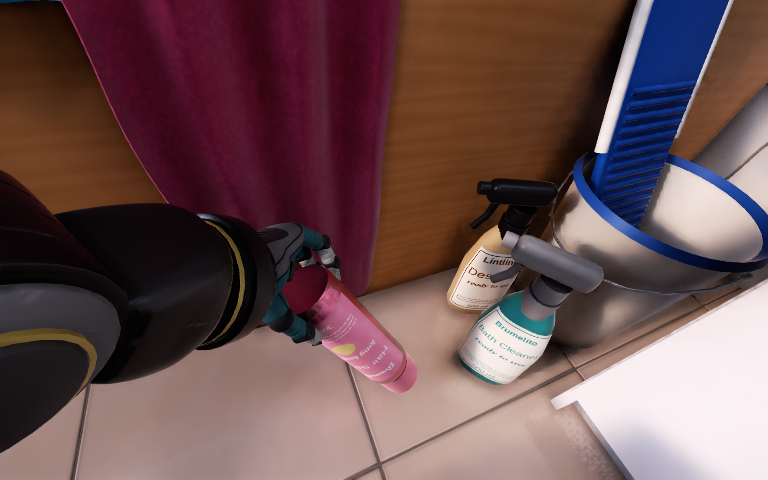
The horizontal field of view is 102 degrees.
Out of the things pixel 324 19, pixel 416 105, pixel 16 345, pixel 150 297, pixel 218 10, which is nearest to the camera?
pixel 16 345

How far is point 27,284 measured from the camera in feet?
0.210

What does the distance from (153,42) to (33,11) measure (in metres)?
0.062

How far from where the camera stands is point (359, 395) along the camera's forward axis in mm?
441

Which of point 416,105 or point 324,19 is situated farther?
point 416,105

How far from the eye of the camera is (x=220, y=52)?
197 millimetres

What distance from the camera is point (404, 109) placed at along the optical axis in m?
0.304

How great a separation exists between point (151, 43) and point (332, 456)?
44.4 cm

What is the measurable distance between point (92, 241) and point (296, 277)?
0.174m

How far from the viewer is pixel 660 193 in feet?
1.513

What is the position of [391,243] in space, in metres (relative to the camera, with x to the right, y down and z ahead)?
(0.011, 0.005, 0.461)

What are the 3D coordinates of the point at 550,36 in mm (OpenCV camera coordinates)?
(164, -200, 307)

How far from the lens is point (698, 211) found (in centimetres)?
43.0

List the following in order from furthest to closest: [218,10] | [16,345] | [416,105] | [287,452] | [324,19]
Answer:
1. [287,452]
2. [416,105]
3. [324,19]
4. [218,10]
5. [16,345]

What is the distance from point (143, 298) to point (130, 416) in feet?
1.470

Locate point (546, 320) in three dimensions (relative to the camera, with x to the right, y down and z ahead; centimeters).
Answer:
(17.6, 8.7, 33.9)

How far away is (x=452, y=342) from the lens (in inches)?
19.86

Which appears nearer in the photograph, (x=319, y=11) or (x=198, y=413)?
(x=319, y=11)

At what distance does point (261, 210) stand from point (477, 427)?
397 mm

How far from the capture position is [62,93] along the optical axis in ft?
0.657

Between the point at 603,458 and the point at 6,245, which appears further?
the point at 603,458

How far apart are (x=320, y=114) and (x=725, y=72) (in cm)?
62.2

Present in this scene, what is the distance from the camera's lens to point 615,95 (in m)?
0.340
